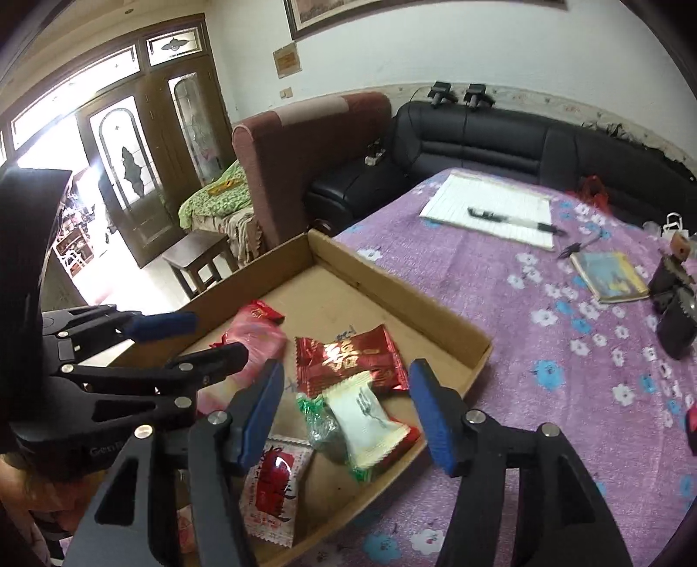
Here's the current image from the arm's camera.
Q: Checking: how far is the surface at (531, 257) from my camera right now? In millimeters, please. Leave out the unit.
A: 257
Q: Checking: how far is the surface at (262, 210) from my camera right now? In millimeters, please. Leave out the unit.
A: 1201
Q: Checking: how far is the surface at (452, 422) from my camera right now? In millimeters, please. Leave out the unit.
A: 72
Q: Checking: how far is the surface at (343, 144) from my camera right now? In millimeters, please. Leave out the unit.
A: 1242
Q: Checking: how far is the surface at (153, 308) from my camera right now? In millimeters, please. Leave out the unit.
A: 1638
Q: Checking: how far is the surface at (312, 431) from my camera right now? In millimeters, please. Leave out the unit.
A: 143
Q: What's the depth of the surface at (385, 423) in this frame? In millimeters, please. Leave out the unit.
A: 133
